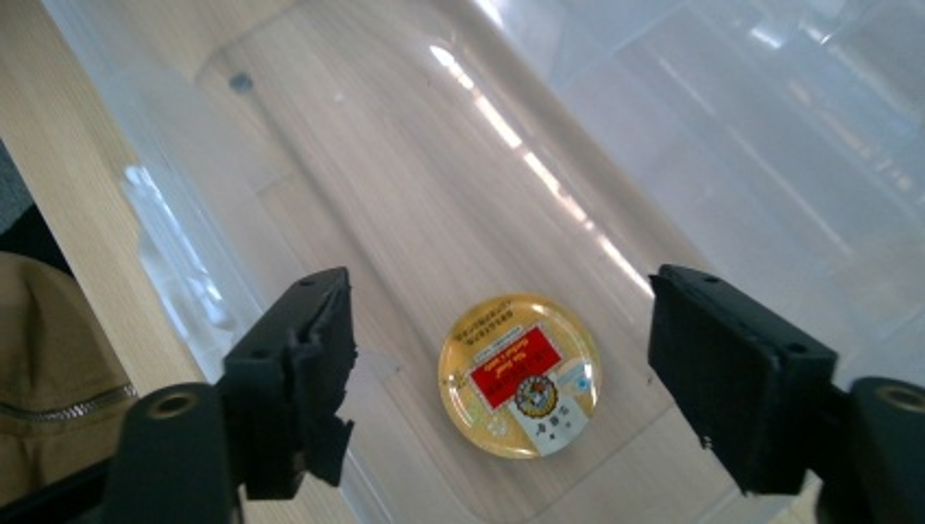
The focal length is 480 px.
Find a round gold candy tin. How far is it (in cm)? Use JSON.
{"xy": [518, 372], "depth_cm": 20.2}
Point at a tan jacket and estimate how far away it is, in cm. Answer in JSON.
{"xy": [66, 387], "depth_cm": 26.1}
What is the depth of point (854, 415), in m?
0.060
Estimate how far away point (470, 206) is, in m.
0.249
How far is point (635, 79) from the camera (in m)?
0.264
